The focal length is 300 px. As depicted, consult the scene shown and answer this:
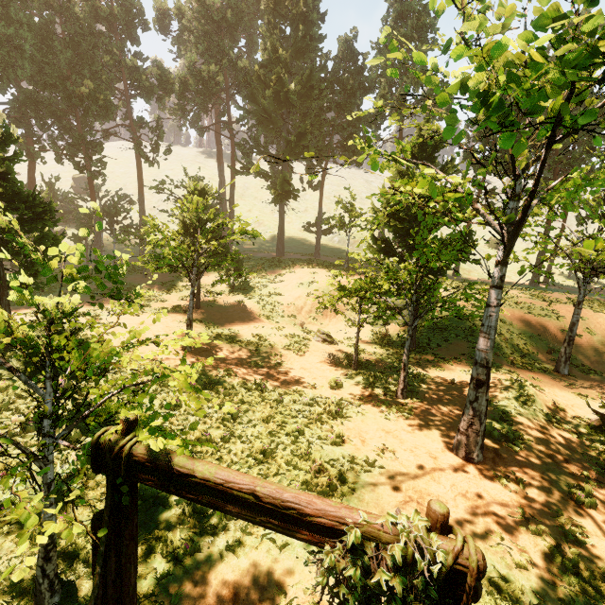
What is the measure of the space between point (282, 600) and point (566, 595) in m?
5.58

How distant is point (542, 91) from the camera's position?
3.84m

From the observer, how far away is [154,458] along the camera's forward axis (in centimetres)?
315

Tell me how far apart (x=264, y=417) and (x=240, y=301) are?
1508 centimetres

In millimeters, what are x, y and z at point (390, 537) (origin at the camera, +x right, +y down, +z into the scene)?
(724, 1923, 2477)

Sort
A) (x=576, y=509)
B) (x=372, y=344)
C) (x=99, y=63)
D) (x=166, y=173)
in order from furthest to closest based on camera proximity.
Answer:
1. (x=166, y=173)
2. (x=99, y=63)
3. (x=372, y=344)
4. (x=576, y=509)

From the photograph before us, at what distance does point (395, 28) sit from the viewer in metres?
31.7

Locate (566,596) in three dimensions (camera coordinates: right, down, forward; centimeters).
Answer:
(508, 567, 582)

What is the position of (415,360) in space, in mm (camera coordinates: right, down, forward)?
(6827, 3513, 18281)

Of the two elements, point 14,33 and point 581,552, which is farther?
point 14,33

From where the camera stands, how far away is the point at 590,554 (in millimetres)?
6723

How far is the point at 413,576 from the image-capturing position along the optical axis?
2.38 meters

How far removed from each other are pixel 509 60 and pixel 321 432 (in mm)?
9803

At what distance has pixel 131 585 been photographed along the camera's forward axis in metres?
3.73

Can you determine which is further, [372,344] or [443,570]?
[372,344]

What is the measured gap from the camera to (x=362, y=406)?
11.9 meters

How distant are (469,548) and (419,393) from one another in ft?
39.0

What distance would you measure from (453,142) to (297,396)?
10.2 m

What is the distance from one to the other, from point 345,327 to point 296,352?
8356 mm

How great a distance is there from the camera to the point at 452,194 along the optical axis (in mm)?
8828

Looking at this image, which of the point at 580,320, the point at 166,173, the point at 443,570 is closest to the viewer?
the point at 443,570

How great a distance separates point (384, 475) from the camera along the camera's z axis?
8.09m
